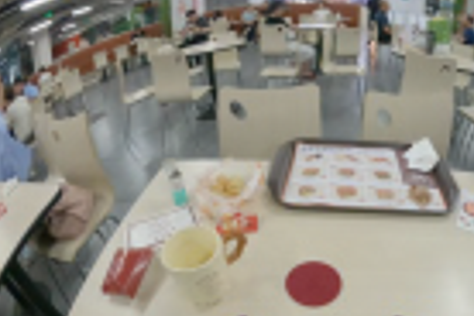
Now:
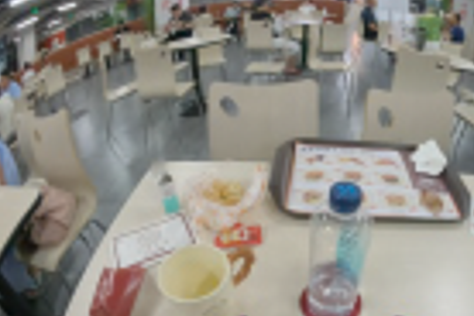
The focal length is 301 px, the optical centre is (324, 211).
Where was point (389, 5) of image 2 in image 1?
[405, 8]
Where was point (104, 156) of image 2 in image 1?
[122, 157]
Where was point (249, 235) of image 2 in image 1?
[246, 223]
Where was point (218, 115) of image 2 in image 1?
[227, 117]
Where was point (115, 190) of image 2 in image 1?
[132, 190]
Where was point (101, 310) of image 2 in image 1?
[112, 285]
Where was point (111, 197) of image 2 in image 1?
[128, 196]
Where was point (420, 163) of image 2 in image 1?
[413, 160]
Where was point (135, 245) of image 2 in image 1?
[146, 231]
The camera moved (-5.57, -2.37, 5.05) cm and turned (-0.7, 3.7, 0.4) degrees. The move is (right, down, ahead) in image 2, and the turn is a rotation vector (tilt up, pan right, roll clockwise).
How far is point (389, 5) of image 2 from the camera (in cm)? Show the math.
Match in image 1: (405, 8)
Lens distortion: too large to triangulate
Depth by eye ≈ 595.4 cm
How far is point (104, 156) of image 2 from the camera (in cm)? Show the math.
Match in image 1: (122, 157)
Lens distortion: too large to triangulate
Depth by eye ≈ 223.3 cm
